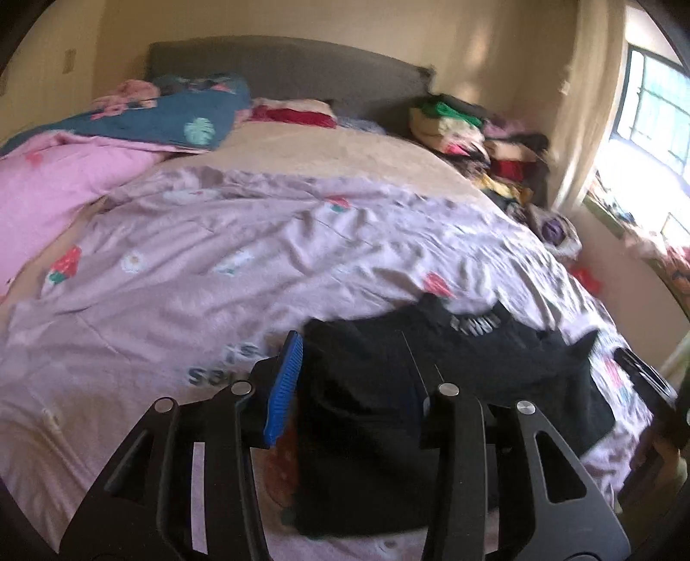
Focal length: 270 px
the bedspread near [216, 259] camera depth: 30.9 cm
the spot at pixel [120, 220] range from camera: 32.0 cm
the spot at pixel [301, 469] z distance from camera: 15.9 cm
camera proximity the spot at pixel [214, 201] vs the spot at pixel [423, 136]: The spot at pixel [214, 201]
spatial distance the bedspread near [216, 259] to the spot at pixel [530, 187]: 204.2 cm
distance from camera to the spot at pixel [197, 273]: 28.3 cm
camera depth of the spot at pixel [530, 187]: 151.9 cm
